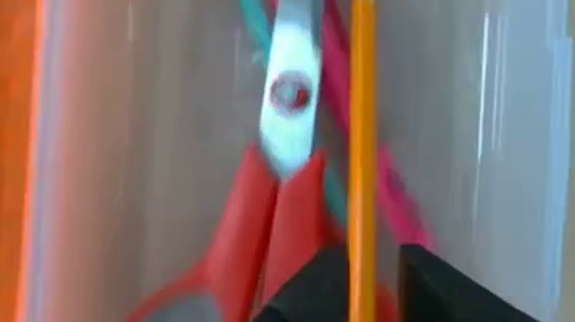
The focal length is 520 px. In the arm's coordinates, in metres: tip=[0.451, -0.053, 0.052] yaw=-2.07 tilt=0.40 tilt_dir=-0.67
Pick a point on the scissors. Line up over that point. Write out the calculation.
Scissors: pixel (274, 174)
Where the gripper would land: (352, 245)
Gap right in the image: about -0.024 m
Gap up in the image: about 0.021 m
Image right, in the arm's axes = (cos(yaw), sin(yaw)) = (cos(-2.07), sin(-2.07)) = (-0.479, -0.878)
Image up, in the arm's axes = (-sin(yaw), cos(yaw)) = (0.878, -0.479)
Move = gap right * image right + gap up * image up = -0.024 * (-0.479, -0.878) + 0.021 * (0.878, -0.479) = (0.030, 0.011) m
New position = tip + move = (0.451, -0.053) + (0.030, 0.011) = (0.481, -0.042) m
Length of the move = sqrt(0.030^2 + 0.011^2) = 0.032 m
Lined up already (within 0.02 m)? 0.032 >= 0.02, so no
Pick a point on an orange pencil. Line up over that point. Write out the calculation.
Orange pencil: pixel (361, 190)
Where the gripper would land: (352, 245)
Gap right in the image: about -0.002 m
Gap up in the image: about 0.017 m
Image right, in the arm's axes = (cos(yaw), sin(yaw)) = (cos(-2.07), sin(-2.07)) = (-0.479, -0.878)
Image up, in the arm's axes = (-sin(yaw), cos(yaw)) = (0.878, -0.479)
Move = gap right * image right + gap up * image up = -0.002 * (-0.479, -0.878) + 0.017 * (0.878, -0.479) = (0.016, -0.006) m
New position = tip + move = (0.451, -0.053) + (0.016, -0.006) = (0.467, -0.059) m
Length of the move = sqrt(0.016^2 + (-0.006)^2) = 0.017 m
Lined up already (within 0.02 m)? 0.017 < 0.02, so yes
